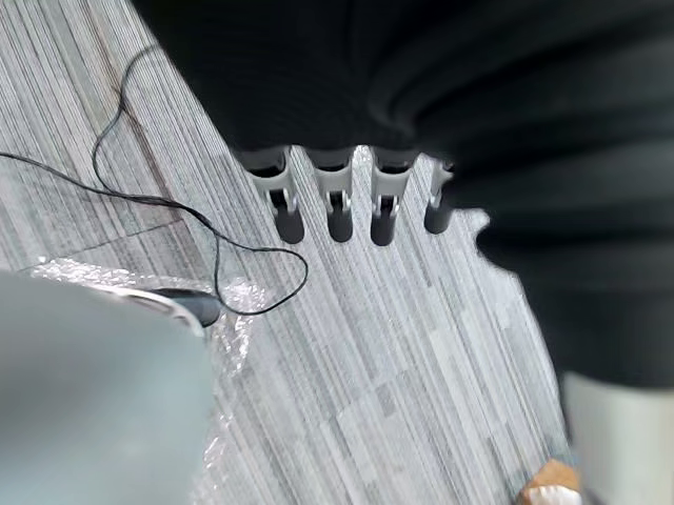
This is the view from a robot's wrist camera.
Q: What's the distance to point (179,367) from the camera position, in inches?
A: 6.1 inches
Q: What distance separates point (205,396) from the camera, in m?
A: 0.176 meters
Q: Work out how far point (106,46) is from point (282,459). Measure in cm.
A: 74.6 centimeters
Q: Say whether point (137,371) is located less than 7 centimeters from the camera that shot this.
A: nope
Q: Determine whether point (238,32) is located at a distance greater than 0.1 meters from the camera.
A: nope
